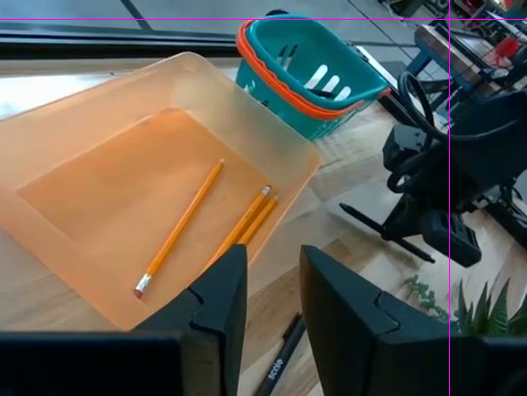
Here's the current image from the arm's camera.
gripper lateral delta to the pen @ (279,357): 1.6 cm to the right
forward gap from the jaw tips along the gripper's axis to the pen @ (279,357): 12.7 cm
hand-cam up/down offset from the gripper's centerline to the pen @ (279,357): 15.9 cm down
